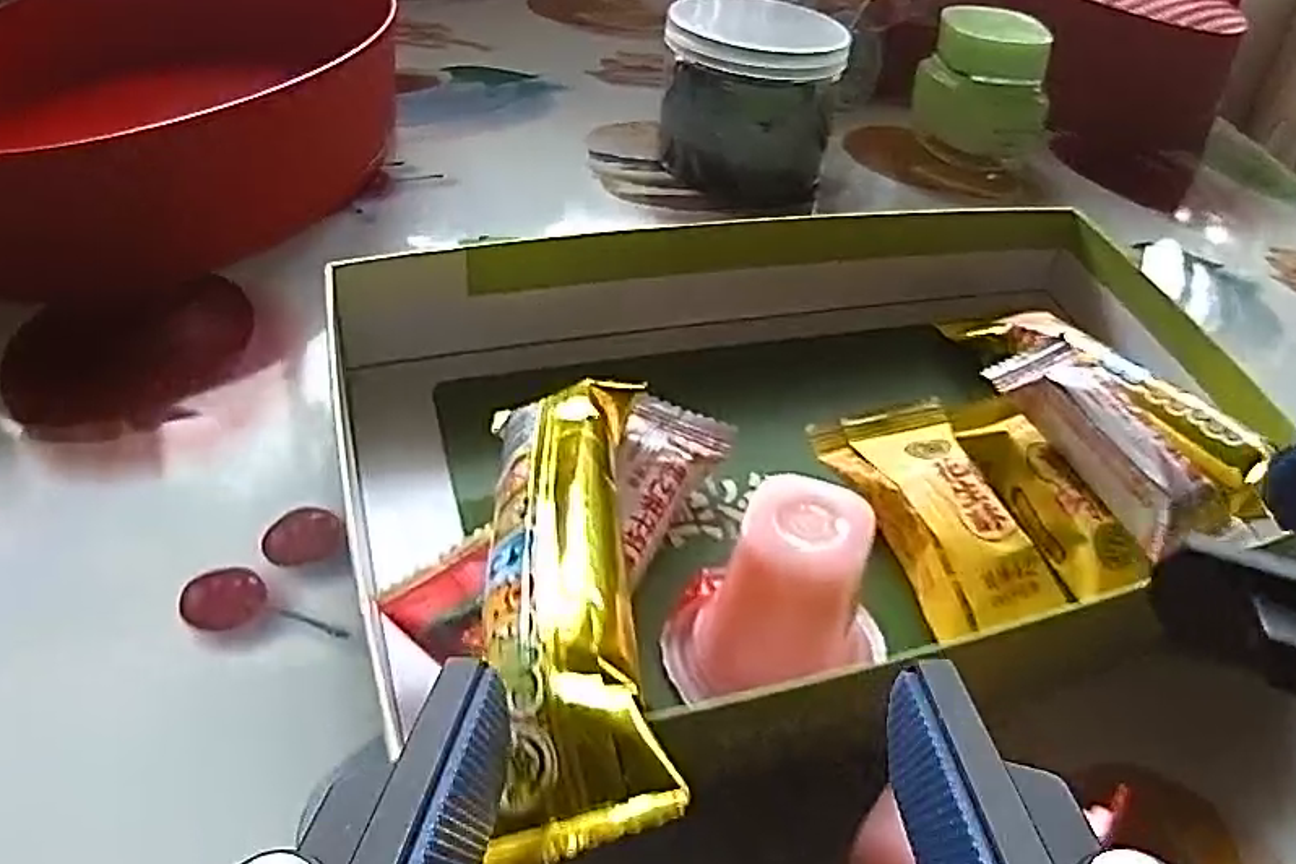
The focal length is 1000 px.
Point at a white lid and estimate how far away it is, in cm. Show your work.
Location: (760, 31)
Opposite edges: (665, 19), (849, 55)
Apparent size = √((849 − 665)² + (55 − 19)²) = 187 px
Physical size ≈ 6.9 cm
Distance = focal length × physical size ÷ apparent size = 1000 × 6.9 ÷ 187 = 36.9 cm
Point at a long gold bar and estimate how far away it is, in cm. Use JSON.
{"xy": [561, 609], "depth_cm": 15.1}
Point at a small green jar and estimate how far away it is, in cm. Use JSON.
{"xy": [983, 82], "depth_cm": 39.8}
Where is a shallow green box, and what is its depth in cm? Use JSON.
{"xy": [699, 285], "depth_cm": 29.2}
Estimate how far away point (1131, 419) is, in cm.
23.0
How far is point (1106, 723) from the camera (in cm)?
21.2
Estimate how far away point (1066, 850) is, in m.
0.083
